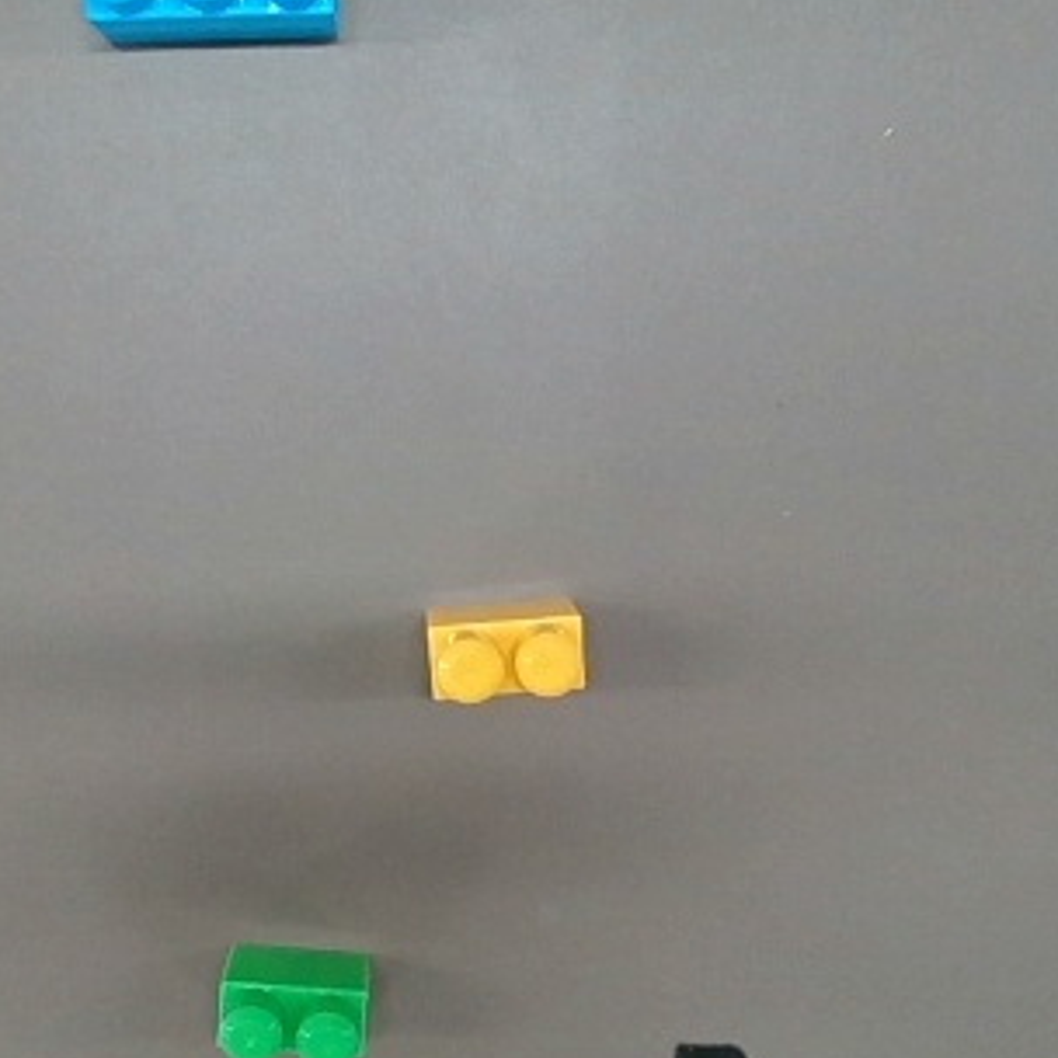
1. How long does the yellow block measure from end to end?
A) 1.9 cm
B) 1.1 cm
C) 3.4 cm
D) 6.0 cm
D
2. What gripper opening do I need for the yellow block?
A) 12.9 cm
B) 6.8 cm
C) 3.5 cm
C
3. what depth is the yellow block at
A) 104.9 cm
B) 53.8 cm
B
